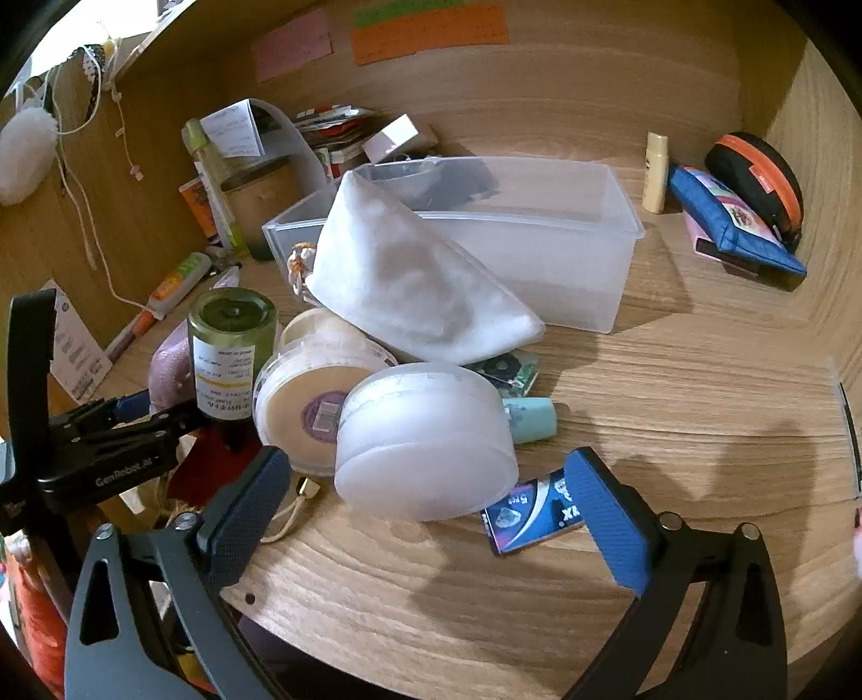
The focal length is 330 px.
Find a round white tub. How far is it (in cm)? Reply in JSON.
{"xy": [426, 442], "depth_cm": 9.3}
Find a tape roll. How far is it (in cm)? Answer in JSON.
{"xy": [307, 404], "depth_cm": 12.4}
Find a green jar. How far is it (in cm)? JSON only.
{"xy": [232, 350], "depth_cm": 11.6}
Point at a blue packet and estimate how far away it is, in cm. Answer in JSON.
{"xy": [534, 517], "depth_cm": 11.6}
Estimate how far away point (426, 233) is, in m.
0.127
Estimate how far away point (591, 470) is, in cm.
8.8
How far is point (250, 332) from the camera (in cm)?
11.9
